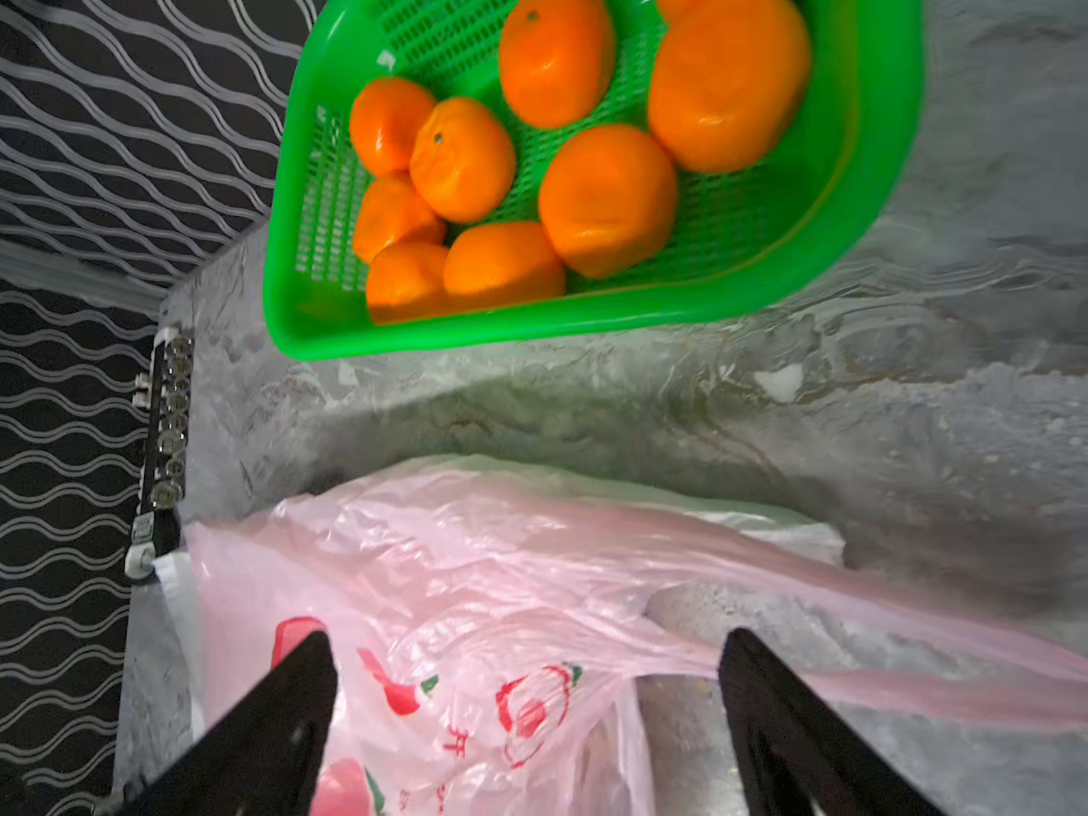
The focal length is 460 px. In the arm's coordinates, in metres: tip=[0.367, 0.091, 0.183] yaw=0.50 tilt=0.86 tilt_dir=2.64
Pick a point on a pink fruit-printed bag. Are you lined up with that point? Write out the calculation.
Pink fruit-printed bag: at (462, 564)
Spot straight below the gripper: (671, 593)
Offset right in the image ≈ -0.096 m
Offset up in the image ≈ 0.006 m
Image right, in the arm's axes = (cos(yaw), sin(yaw)) = (cos(0.50), sin(0.50)) = (0.878, 0.479)
Image up, in the arm's axes = (-sin(yaw), cos(yaw)) = (-0.479, 0.878)
Move = offset right × image right + offset up × image up = -0.096 × (0.878, 0.479) + 0.006 × (-0.479, 0.878) = (-0.087, -0.041) m
Goal = tip + move = (0.367, 0.091) + (-0.087, -0.041) = (0.280, 0.050) m
Length of the move = √((-0.087)² + (-0.041)²) = 0.096 m
Lined up (within 0.02 m)? 0.096 ≥ 0.02, so no
